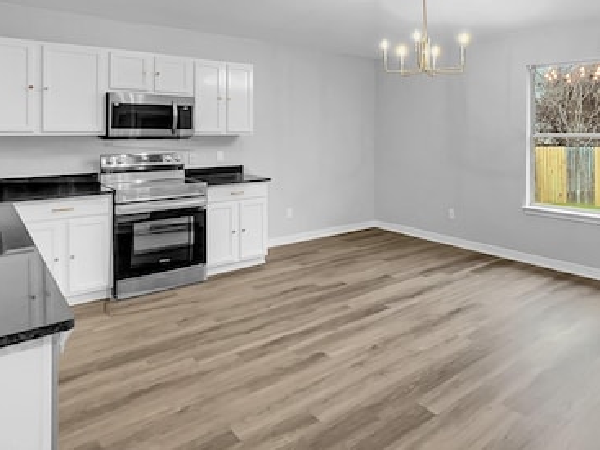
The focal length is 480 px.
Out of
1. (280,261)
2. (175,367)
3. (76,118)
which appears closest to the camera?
(175,367)

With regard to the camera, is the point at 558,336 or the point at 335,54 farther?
the point at 335,54

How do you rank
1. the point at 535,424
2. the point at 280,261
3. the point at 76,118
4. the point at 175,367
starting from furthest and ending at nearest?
the point at 280,261 → the point at 76,118 → the point at 175,367 → the point at 535,424

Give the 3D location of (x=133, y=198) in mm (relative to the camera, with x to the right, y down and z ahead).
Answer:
(-1381, -248, 4193)

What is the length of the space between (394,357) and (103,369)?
1.73 metres

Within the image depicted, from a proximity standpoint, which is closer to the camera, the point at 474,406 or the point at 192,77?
the point at 474,406

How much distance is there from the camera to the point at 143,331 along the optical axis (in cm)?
359

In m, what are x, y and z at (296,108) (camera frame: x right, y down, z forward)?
(-0.03, -1.50, 5.99)

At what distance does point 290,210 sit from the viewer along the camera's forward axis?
615 centimetres

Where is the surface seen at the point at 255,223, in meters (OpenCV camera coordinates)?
(-0.43, -0.04, 5.04)

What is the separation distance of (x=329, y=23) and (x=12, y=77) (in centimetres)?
278

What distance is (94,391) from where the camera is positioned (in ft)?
9.27

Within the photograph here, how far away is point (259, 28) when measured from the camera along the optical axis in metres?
4.90

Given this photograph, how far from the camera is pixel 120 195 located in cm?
413

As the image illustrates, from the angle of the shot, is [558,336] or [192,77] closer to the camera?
[558,336]

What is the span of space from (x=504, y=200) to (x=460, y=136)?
942 millimetres

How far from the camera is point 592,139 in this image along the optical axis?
439cm

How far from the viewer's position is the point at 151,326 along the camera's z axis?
3675 millimetres

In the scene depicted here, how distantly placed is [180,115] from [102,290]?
5.51ft

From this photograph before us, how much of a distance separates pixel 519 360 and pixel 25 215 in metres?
3.59

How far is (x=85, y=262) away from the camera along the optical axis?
4.13m

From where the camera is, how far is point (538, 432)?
2.29 metres

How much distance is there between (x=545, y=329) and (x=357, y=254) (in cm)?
244
